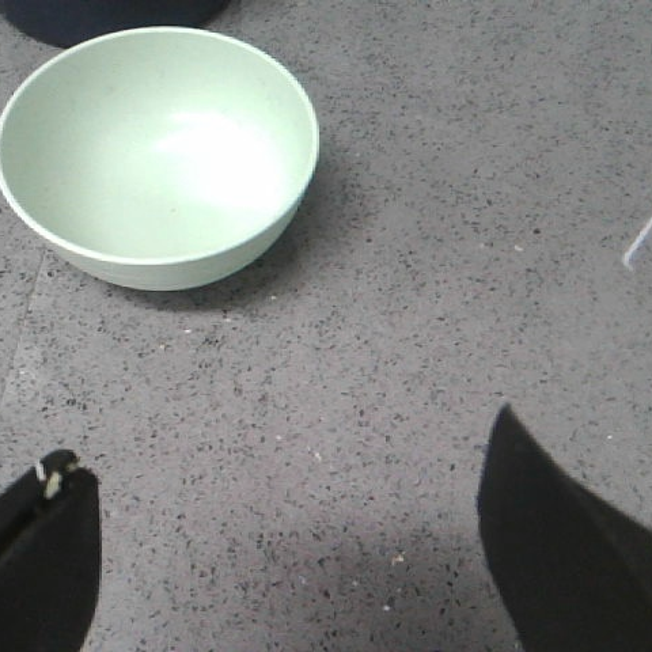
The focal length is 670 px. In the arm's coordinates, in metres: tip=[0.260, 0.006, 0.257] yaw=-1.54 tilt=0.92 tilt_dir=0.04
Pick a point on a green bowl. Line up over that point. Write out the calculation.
Green bowl: pixel (156, 148)
Going straight down, the gripper lands at: (293, 615)
Gap right in the picture: about -0.063 m
Gap up in the picture: about 0.215 m
Picture right, in the arm's axes = (cos(yaw), sin(yaw)) = (cos(-1.54), sin(-1.54)) = (0.031, -1.000)
Picture up, in the arm's axes = (-sin(yaw), cos(yaw)) = (1.000, 0.031)
Move = gap right * picture right + gap up * picture up = -0.063 * (0.031, -1.000) + 0.215 * (1.000, 0.031) = (0.213, 0.070) m
Target = tip + move = (0.260, 0.006) + (0.213, 0.070) = (0.473, 0.076) m
Distance to move = sqrt(0.213^2 + 0.070^2) = 0.224 m
Lined up before moving (within 0.02 m)? 0.224 >= 0.02, so no
